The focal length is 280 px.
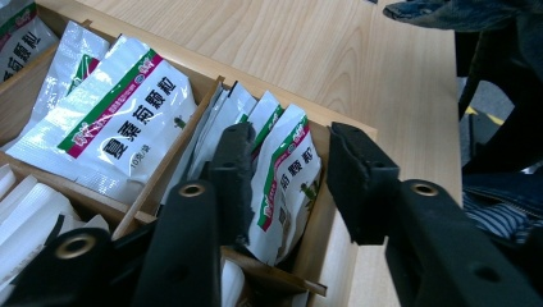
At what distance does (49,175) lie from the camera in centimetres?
9.5

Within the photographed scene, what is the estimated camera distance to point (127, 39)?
0.126 meters

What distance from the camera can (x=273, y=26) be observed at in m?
0.278

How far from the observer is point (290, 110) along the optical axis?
12.7 cm

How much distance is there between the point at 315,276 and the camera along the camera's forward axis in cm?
9.9

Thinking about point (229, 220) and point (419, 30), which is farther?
point (419, 30)

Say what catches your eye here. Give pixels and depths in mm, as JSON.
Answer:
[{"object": "upright sachet", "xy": [286, 183], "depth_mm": 124}, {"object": "divider", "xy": [173, 168], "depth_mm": 108}, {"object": "flat sachet", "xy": [119, 124], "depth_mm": 113}]

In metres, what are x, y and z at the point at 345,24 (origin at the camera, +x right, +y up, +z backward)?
(0.081, 0.142, -0.304)

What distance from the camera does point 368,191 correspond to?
0.243 feet

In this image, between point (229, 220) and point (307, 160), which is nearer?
point (229, 220)

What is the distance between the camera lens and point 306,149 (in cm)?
13.0

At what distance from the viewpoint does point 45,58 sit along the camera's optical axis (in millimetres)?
117

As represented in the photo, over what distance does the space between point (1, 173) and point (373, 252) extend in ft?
0.629

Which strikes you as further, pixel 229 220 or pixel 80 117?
pixel 80 117

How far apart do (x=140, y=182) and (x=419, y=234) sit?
10.1cm

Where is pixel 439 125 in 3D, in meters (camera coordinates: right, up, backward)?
(0.157, 0.026, -0.258)

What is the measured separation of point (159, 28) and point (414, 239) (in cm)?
25.8

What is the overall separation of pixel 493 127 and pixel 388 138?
1266mm
